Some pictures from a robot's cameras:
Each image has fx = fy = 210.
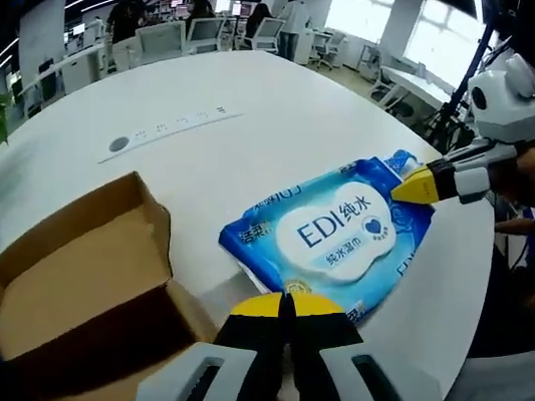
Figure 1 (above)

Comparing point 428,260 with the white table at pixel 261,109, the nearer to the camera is point 428,260.
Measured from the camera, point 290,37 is 267.3 centimetres away.
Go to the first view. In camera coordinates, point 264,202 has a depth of 15.9 centimetres.
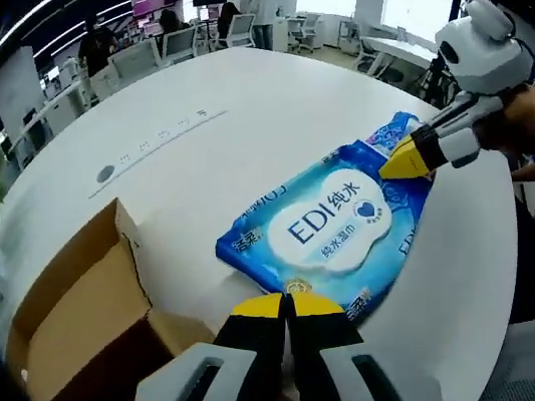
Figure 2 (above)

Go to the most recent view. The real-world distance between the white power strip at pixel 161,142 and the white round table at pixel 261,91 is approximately 24.2 centimetres.
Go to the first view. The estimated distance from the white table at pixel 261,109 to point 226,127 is 10.3 centimetres.
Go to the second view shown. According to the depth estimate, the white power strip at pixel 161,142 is 32.0 centimetres from the camera.
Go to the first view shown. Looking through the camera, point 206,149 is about 31.0 centimetres away.
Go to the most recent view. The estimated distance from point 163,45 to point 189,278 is 244.0 centimetres.
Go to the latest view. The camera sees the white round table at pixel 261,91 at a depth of 42.1 centimetres.
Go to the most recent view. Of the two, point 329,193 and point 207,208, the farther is point 207,208.
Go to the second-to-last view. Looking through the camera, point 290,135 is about 36.3 centimetres away.
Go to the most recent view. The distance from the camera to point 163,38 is 152.3 centimetres.
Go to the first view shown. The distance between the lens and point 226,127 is 35.4 centimetres.
